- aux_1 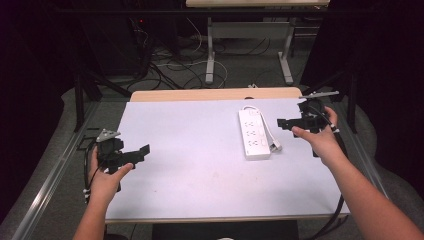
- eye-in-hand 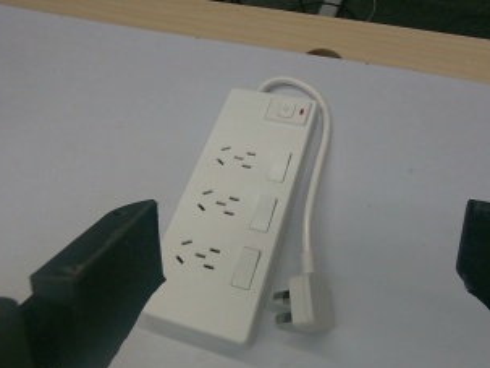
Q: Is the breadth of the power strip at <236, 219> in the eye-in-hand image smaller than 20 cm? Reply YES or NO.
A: YES.
